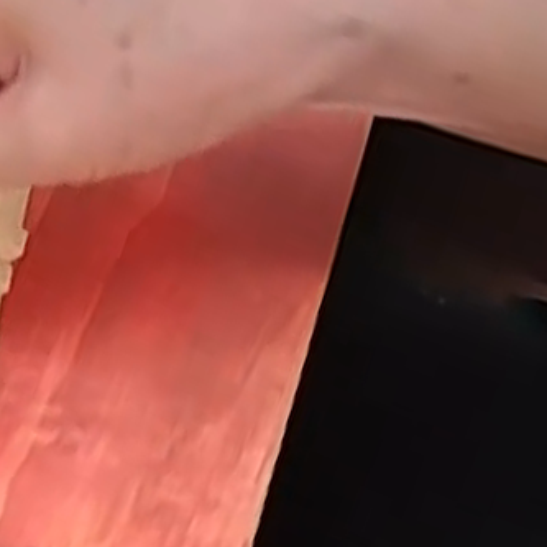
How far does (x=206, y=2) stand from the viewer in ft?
0.88

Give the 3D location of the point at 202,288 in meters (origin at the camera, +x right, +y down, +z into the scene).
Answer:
(-0.022, 0.005, 0.362)

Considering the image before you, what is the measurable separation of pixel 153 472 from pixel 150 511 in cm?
1.2

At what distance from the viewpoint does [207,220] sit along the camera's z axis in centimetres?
36.6

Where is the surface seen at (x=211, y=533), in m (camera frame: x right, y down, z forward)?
(-0.018, 0.075, 0.333)

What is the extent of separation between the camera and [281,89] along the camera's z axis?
27.9 centimetres

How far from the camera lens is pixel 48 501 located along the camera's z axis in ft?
1.10

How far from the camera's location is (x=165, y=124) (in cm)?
27.6

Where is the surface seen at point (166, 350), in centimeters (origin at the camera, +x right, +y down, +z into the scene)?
(-3.3, 2.4, 35.8)

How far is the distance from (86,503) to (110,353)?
4.7 centimetres

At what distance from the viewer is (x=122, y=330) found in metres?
0.36

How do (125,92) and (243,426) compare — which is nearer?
(125,92)

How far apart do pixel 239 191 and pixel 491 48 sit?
10.3 cm

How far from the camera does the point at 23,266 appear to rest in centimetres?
36.3

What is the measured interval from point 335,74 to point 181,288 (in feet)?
0.34

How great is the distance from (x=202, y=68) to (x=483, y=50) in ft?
0.22

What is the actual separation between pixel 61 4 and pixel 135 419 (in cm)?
13.1

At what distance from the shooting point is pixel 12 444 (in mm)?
340

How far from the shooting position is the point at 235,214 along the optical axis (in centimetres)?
36.6
